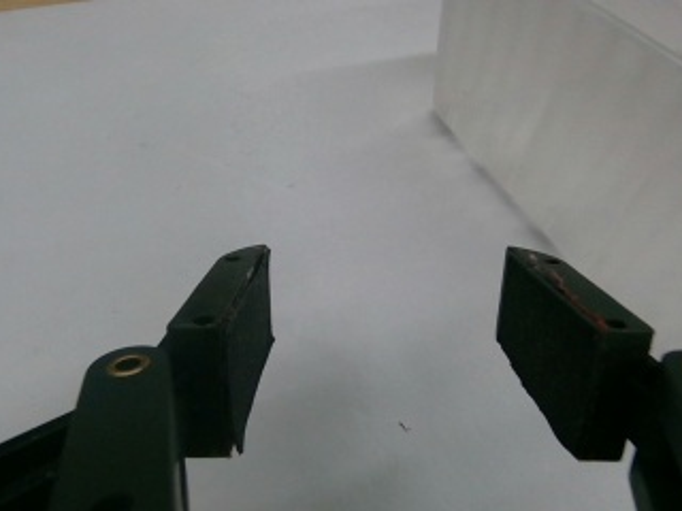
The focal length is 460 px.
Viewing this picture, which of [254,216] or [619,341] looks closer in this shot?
[619,341]

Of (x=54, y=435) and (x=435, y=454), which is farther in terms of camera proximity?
(x=435, y=454)

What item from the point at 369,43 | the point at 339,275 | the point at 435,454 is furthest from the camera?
the point at 369,43

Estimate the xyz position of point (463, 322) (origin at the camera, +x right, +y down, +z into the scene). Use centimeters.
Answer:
(5.1, 2.8, 19.4)

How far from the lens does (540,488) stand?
0.511ft

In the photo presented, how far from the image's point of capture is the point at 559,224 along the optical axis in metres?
0.201

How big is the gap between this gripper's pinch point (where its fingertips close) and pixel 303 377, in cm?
7.8

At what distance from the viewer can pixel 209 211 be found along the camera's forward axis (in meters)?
0.227

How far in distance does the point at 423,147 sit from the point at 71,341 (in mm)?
197

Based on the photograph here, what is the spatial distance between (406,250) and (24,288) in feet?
0.548

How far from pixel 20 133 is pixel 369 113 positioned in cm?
19.9

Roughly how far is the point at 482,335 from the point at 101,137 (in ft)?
0.742

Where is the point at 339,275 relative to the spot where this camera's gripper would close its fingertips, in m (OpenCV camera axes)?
(-0.010, 0.001, 0.093)

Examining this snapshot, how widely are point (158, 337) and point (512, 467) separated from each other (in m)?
0.141

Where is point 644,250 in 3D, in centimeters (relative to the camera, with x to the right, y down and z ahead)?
(10.7, -0.2, 16.2)

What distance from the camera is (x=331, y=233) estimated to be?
0.221m

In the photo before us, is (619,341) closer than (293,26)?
Yes

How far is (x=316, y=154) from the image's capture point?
25.5cm

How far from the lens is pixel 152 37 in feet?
1.064

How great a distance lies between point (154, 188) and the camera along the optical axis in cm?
23.4

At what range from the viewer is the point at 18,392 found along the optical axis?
168 millimetres

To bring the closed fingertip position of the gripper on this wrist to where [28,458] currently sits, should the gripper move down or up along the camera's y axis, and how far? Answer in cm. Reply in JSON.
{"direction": "down", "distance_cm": 2.0}

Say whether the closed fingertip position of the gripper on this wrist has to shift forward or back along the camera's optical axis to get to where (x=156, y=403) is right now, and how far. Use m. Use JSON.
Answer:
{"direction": "back", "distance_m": 0.055}

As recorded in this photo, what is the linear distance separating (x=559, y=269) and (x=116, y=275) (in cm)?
17.9

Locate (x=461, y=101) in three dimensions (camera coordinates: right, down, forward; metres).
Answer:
(0.064, -0.082, 0.244)

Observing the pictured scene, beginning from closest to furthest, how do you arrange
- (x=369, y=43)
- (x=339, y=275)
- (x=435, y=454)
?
(x=435, y=454), (x=339, y=275), (x=369, y=43)

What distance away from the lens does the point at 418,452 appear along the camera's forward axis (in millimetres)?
161
